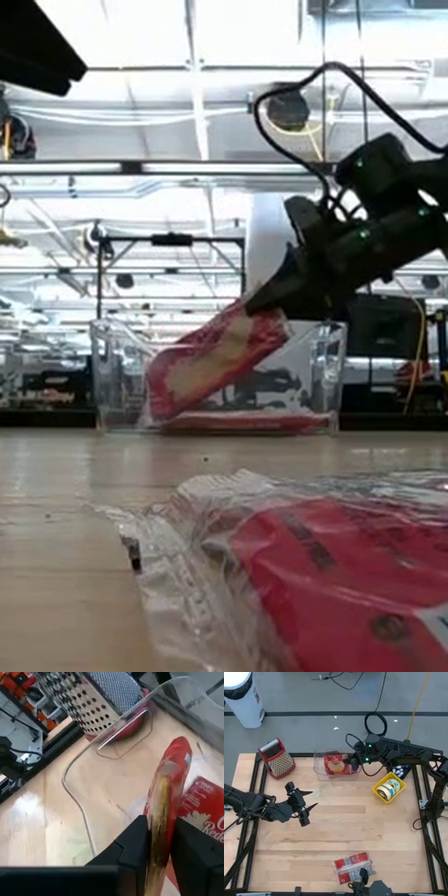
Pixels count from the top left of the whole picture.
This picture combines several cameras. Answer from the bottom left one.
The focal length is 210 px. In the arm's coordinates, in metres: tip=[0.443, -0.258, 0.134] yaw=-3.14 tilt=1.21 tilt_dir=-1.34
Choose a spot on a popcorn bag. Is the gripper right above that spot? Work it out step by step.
Popcorn bag: pixel (163, 792)
Where the gripper would land: (217, 893)
Error right in the image ~ 0.014 m (measured in the arm's xy plane; from this camera angle, the point appears left of the landing spot)
Error up in the image ~ -0.004 m
Image right, in the arm's axes = (cos(yaw), sin(yaw)) = (cos(-3.14), sin(-3.14)) = (-1.000, -0.002)
Image up, in the arm's axes = (-sin(yaw), cos(yaw)) = (0.002, -1.000)
Move = error right * image right + error up * image up = 0.014 * (-1.000, -0.002) + (-0.004) * (0.002, -1.000) = (-0.014, 0.004) m
Goal = tip + move = (0.443, -0.258) + (-0.014, 0.004) = (0.429, -0.254) m
Length of the move = sqrt((-0.014)**2 + 0.004**2) = 0.015 m
Lined up (within 0.02 m)? 0.015 < 0.02, so yes
